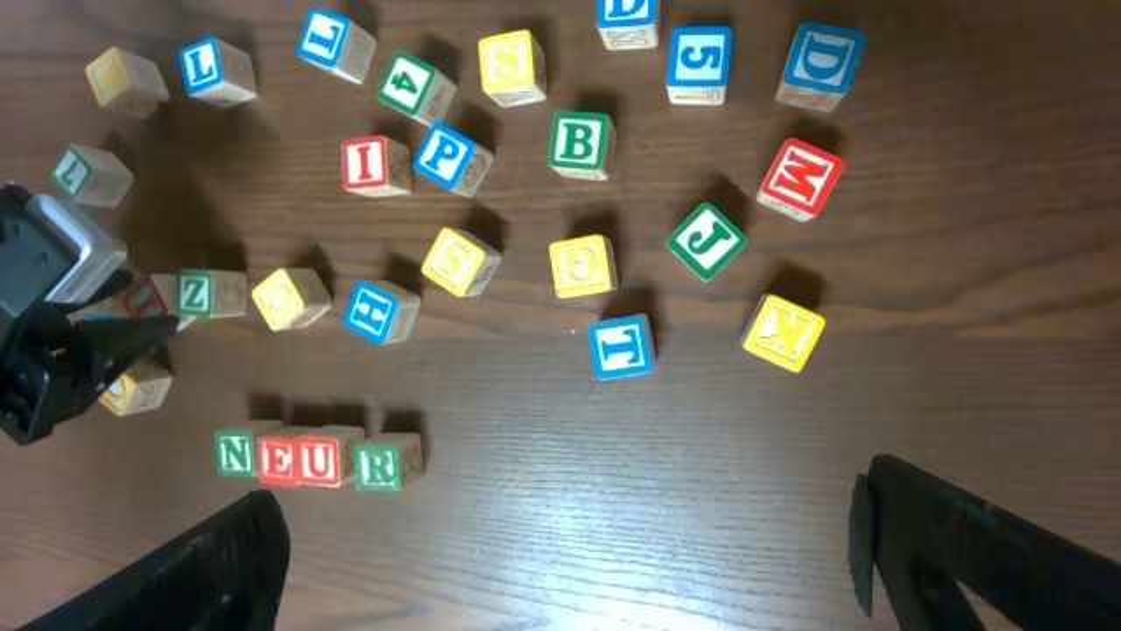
**Question:** Please state which is smaller in reality, the wooden cube located at (126,79) or the yellow-faced cube located at (582,256).
**Answer:** the yellow-faced cube

**Question:** quick one: in the image, would the wooden cube located at (126,79) go down or up to get to the yellow-faced cube located at (582,256)?
**Answer:** down

**Question:** From what you can see, is the block located at (808,169) too wide to fit between fingers opened to 0.01 meters? Answer yes or no.
**Answer:** yes

**Question:** If the camera stays put, does the wooden cube located at (126,79) need to go right or left to end up horizontally centred?
**Answer:** right

**Question:** How should the block located at (808,169) be displaced, using the camera's left/right, up/down and forward/back directions, so that it sits where the wooden cube located at (126,79) is?
**Answer:** left 0.408 meters, up 0.086 meters, forward 0.101 meters

**Question:** in this photo, which way does the wooden cube located at (126,79) have to slide to end up at the yellow-faced cube located at (582,256): right or left?
**Answer:** right

